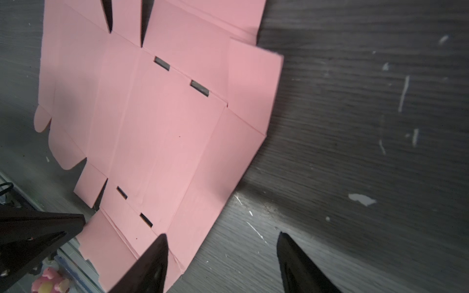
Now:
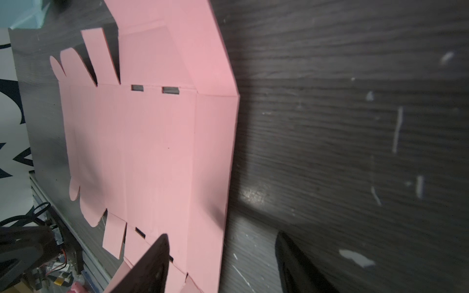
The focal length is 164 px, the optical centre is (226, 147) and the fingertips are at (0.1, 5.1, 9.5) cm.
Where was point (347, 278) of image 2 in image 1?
[352, 217]
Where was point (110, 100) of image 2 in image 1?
[124, 56]
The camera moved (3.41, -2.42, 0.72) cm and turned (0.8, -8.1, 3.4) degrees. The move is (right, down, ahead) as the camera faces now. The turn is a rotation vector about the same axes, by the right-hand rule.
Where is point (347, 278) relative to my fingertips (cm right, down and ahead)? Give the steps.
Match in image 1: (352, 217)
Lens distortion: small
Without the rotation = (352, 217) rotated by (-0.8, 8.1, -3.4) degrees = (400, 220)
Shift in y = 220 - 278 = -58 px
Pixels from centre = 220 - 147 = 73 px
Depth = (focal length * move down - pixels from centre * move ahead) / shift = (164 * (-2.42) - 73 * 0.72) / (-58) = (-396.88 - 52.56) / (-58) = -449.44 / (-58) = 7.7 cm
Right of the camera ≈ 5.8 cm
Down from the camera ≈ 5.8 cm
From the fingertips = (right, down, depth) - fingertips = (5.8, 5.8, 7.7) - (0.1, 5.1, 9.5) = (5.7, 0.7, -1.8) cm
Is that point where the fingertips would close? no
